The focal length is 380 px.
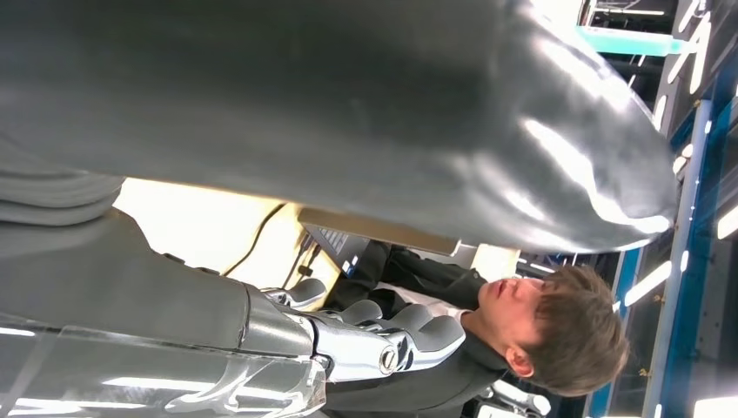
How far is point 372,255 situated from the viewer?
27.65 inches

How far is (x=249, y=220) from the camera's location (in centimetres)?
46.7

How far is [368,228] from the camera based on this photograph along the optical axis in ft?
1.46

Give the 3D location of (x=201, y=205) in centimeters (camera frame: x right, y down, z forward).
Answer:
(-17.6, -0.9, 39.5)

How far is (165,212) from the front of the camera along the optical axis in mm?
359

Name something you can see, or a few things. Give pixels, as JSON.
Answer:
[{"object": "person", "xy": [488, 304]}]

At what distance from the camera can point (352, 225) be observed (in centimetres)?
46.4

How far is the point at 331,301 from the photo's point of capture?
2.231 feet

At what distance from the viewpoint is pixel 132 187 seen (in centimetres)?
32.5

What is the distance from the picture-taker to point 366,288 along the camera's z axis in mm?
692

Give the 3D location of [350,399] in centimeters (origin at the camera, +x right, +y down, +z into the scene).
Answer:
(-2.7, 28.2, 56.8)
